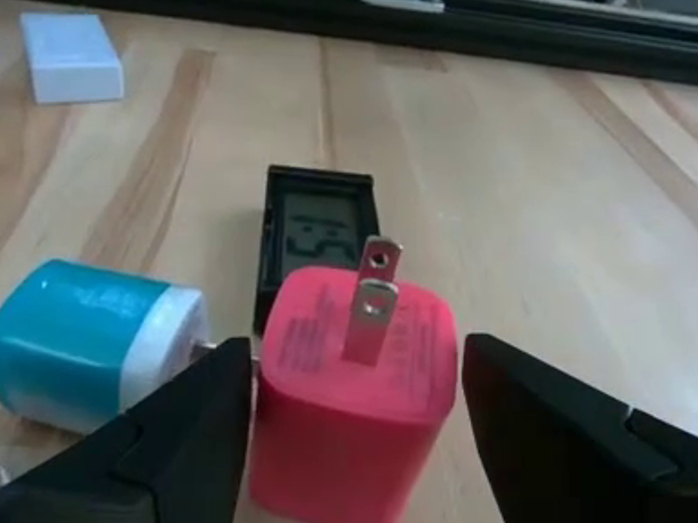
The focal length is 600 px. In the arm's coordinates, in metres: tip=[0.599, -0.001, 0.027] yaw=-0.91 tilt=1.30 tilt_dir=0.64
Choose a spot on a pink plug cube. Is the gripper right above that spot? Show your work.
Pink plug cube: pixel (351, 396)
Spot straight below the gripper: (374, 369)
Offset right in the image ≈ -0.006 m
Offset up in the image ≈ -0.012 m
Image right, in the arm's axes = (cos(yaw), sin(yaw)) = (cos(-0.91), sin(-0.91)) = (0.614, -0.790)
Image up, in the arm's axes = (-sin(yaw), cos(yaw)) = (0.790, 0.614)
Move = offset right × image right + offset up × image up = -0.006 × (0.614, -0.790) + (-0.012) × (0.790, 0.614) = (-0.013, -0.003) m
New position = tip + move = (0.599, -0.001) + (-0.013, -0.003) = (0.586, -0.004) m
Distance to move = √((-0.013)² + (-0.003)²) = 0.013 m
Lined up (within 0.02 m)? 0.013 < 0.02, so yes
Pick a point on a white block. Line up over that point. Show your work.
White block: pixel (73, 57)
Spot straight below the gripper: (374, 369)
Offset right in the image ≈ -0.109 m
Offset up in the image ≈ 0.163 m
Image right, in the arm's axes = (cos(yaw), sin(yaw)) = (cos(-0.91), sin(-0.91)) = (0.614, -0.790)
Image up, in the arm's axes = (-sin(yaw), cos(yaw)) = (0.790, 0.614)
Move = offset right × image right + offset up × image up = -0.109 × (0.614, -0.790) + 0.163 × (0.790, 0.614) = (0.062, 0.186) m
New position = tip + move = (0.599, -0.001) + (0.062, 0.186) = (0.661, 0.185) m
Distance to move = √(0.062² + 0.186²) = 0.196 m
Lined up to begin with (within 0.02 m)? 0.196 ≥ 0.02, so no
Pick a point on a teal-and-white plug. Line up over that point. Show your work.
Teal-and-white plug: pixel (91, 345)
Spot straight below the gripper: (374, 369)
Offset right in the image ≈ -0.052 m
Offset up in the image ≈ 0.001 m
Image right, in the arm's axes = (cos(yaw), sin(yaw)) = (cos(-0.91), sin(-0.91)) = (0.614, -0.790)
Image up, in the arm's axes = (-sin(yaw), cos(yaw)) = (0.790, 0.614)
Move = offset right × image right + offset up × image up = -0.052 × (0.614, -0.790) + 0.001 × (0.790, 0.614) = (-0.031, 0.042) m
New position = tip + move = (0.599, -0.001) + (-0.031, 0.042) = (0.568, 0.041) m
Distance to move = √((-0.031)² + 0.042²) = 0.052 m
Lined up to begin with (within 0.02 m)? 0.052 ≥ 0.02, so no
